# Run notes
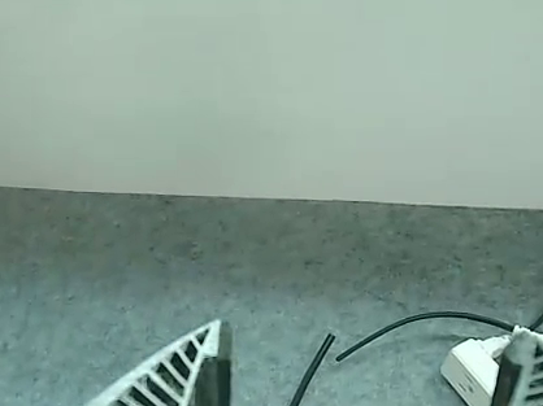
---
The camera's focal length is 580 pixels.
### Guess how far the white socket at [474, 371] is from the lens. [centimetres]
35.9 cm

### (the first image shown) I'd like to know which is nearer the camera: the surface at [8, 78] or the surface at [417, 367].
the surface at [417, 367]

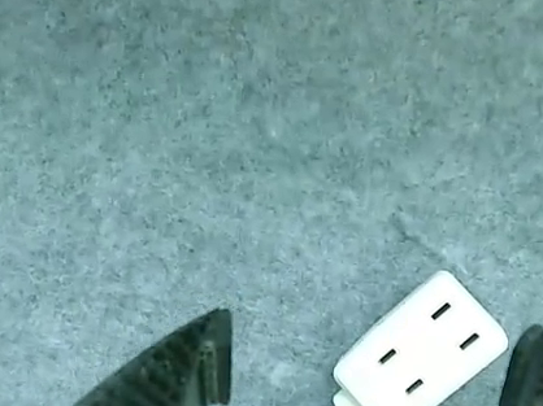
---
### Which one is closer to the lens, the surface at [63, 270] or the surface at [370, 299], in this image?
the surface at [370, 299]

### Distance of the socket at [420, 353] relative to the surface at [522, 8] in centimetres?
12.0 cm

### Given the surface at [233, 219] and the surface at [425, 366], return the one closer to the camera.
the surface at [425, 366]

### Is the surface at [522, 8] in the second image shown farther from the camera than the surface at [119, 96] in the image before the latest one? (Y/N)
N

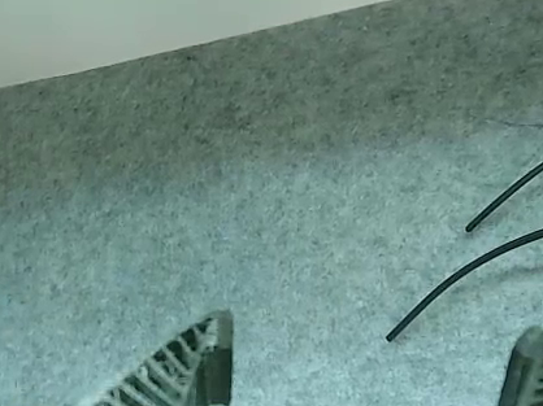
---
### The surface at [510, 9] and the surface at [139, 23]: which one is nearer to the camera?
the surface at [510, 9]

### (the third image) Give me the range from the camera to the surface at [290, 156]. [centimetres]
35.9 cm

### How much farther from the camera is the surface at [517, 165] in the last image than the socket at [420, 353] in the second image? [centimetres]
12.2 cm

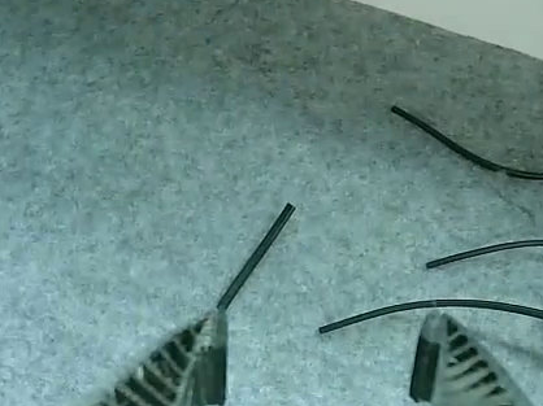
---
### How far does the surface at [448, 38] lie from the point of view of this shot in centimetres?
38.0 cm

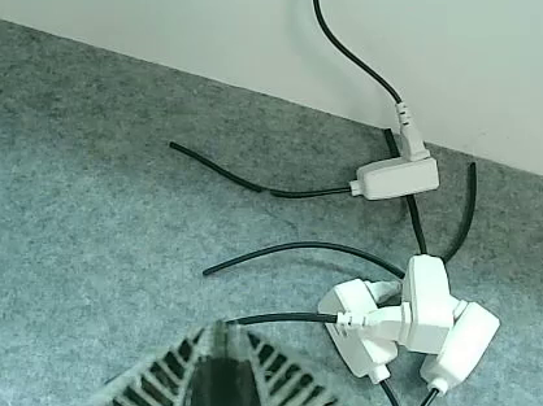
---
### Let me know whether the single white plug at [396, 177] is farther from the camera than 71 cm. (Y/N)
N

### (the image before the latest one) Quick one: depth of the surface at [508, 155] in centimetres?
34.5 cm

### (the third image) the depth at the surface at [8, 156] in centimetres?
46.2 cm

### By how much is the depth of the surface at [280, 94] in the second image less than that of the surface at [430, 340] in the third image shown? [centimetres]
7.0 cm

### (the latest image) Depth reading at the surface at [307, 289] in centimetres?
36.0 cm

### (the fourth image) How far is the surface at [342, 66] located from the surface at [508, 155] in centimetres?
11.4 cm

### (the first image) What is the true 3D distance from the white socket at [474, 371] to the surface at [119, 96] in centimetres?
34.3 cm

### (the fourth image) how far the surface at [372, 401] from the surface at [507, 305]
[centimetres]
8.1 cm

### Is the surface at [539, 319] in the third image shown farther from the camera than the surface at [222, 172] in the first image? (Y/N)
N

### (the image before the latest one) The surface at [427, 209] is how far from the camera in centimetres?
33.1 cm

